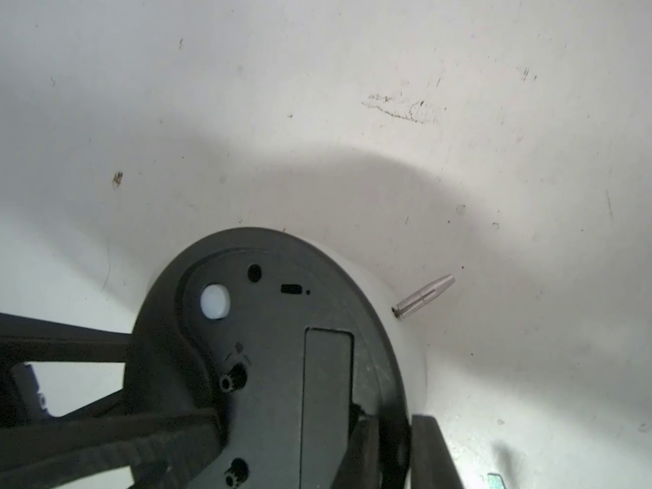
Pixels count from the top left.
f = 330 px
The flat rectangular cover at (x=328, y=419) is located 0.4 inches from the end effector's fingertips.
